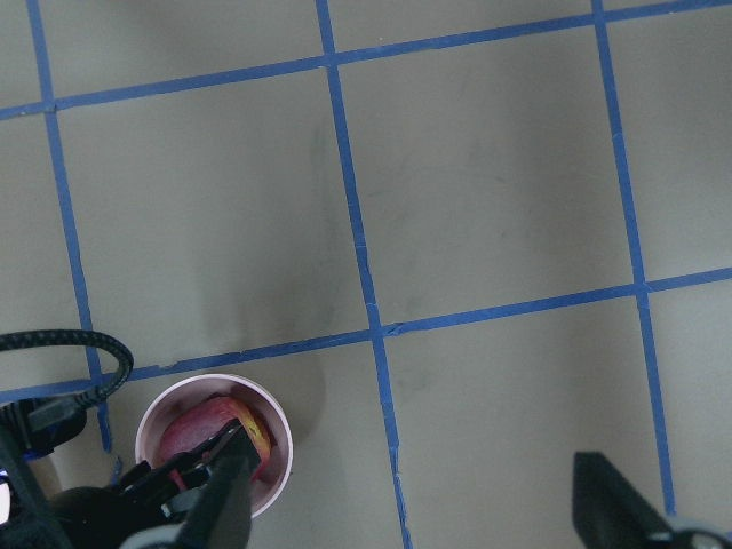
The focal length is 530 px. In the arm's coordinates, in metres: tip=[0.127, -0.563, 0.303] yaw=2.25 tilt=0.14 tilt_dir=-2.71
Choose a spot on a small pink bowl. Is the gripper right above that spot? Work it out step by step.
Small pink bowl: at (189, 391)
Going straight down, the gripper lands at: (374, 354)
Offset right in the image ≈ -0.148 m
Offset up in the image ≈ -0.023 m
Image right, in the arm's axes = (cos(yaw), sin(yaw)) = (cos(2.25), sin(2.25)) = (-0.628, 0.778)
Image up, in the arm's axes = (-sin(yaw), cos(yaw)) = (-0.778, -0.628)
Move = offset right × image right + offset up × image up = -0.148 × (-0.628, 0.778) + (-0.023) × (-0.778, -0.628) = (0.111, -0.101) m
Target = tip + move = (0.127, -0.563) + (0.111, -0.101) = (0.238, -0.664) m
Distance to move = √(0.111² + (-0.101)²) = 0.150 m
Lined up (within 0.02 m)? 0.150 ≥ 0.02, so no
